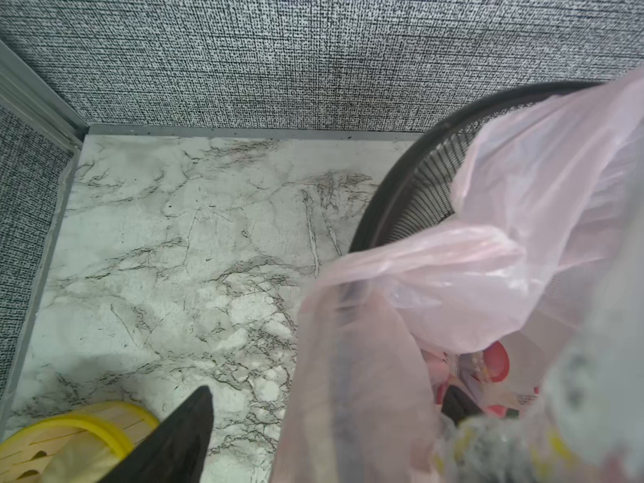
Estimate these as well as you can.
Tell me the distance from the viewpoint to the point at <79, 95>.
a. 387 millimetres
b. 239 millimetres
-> a. 387 millimetres
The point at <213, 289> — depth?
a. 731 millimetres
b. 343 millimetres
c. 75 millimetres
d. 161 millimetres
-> b. 343 millimetres
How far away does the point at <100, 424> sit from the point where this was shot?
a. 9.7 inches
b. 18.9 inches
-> a. 9.7 inches
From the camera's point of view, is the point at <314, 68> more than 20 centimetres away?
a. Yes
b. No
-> a. Yes
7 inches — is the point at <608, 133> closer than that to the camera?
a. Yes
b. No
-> a. Yes
